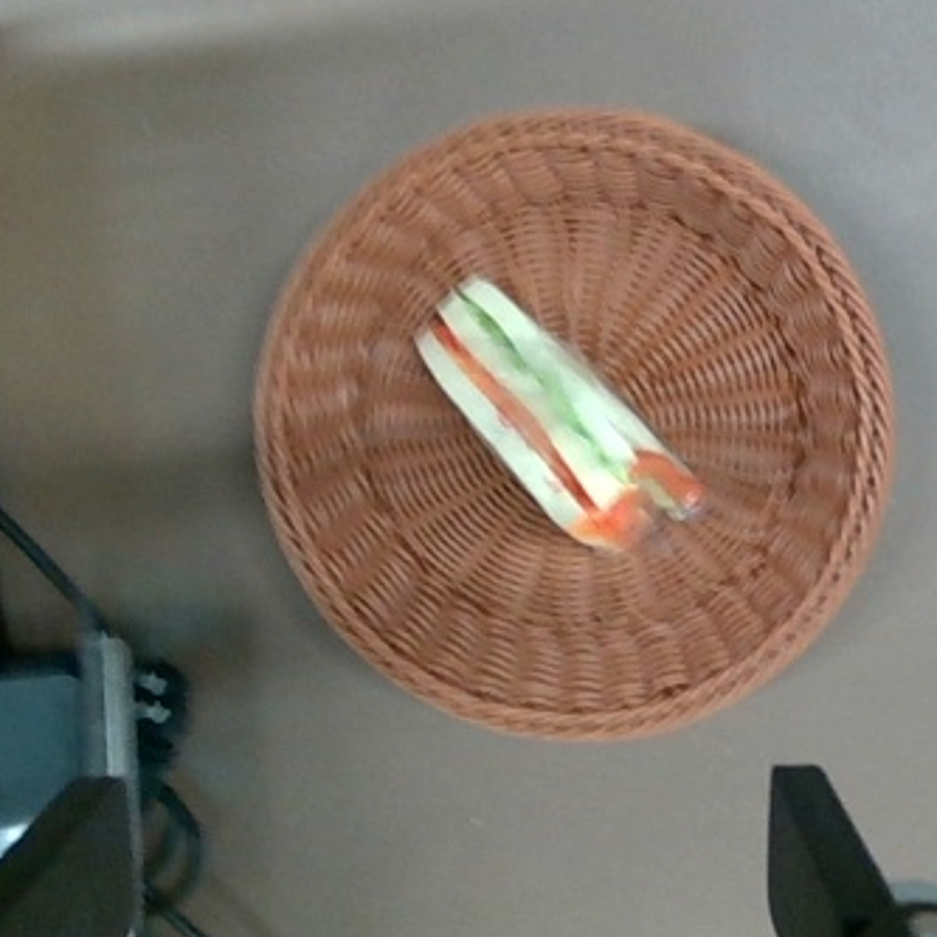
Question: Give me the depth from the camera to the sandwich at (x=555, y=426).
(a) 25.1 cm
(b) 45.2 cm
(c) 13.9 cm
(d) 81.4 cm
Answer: b

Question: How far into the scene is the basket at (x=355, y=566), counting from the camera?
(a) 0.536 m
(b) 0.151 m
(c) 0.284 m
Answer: a

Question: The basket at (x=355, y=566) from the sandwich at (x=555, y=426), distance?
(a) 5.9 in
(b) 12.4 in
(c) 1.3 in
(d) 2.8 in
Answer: a

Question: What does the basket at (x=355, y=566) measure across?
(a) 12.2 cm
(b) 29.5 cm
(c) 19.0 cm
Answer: b

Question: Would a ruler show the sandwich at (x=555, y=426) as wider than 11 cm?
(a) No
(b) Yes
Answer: a

